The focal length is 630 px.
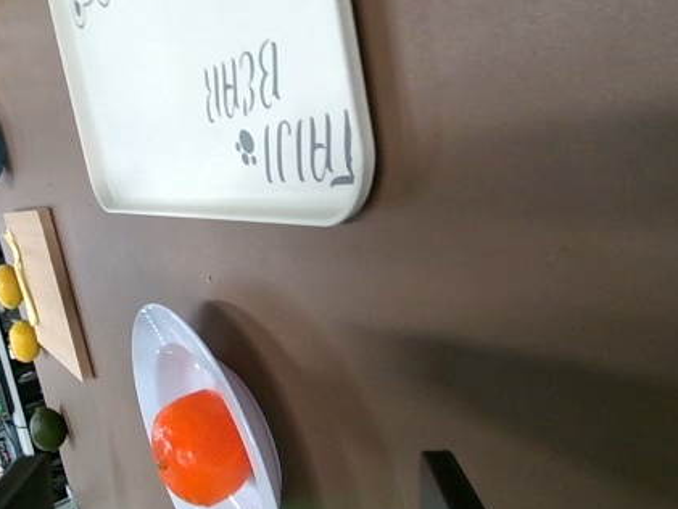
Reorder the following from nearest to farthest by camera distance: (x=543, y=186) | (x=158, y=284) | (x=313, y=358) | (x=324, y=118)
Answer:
(x=543, y=186) → (x=324, y=118) → (x=313, y=358) → (x=158, y=284)

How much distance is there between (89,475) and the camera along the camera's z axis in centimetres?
107.2

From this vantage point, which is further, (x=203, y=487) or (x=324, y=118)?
(x=203, y=487)

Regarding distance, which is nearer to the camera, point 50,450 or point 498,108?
point 498,108

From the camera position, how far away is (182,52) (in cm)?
35.6

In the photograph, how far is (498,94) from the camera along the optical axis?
20.1 cm

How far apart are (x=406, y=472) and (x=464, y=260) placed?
11.8 centimetres

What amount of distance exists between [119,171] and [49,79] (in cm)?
21.6

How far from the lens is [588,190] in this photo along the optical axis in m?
0.186

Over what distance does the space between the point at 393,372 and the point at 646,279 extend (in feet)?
0.419

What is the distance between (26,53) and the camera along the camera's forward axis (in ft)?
2.217

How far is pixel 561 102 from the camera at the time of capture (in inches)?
7.28

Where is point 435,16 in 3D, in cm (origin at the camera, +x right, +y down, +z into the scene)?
(3.2, -8.0, 21.2)

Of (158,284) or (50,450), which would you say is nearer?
(158,284)

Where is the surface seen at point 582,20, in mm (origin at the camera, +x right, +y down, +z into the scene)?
(66, -64, 173)

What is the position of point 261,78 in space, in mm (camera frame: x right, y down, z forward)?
(-38, -86, 299)

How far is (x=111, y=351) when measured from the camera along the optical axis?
0.700 meters

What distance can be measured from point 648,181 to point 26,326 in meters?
1.177

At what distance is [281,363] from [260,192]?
0.105m

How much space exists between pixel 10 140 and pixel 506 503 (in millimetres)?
893

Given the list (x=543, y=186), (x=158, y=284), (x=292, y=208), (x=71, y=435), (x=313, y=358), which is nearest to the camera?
(x=543, y=186)

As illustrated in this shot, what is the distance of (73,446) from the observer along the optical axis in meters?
1.162

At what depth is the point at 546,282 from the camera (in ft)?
0.676
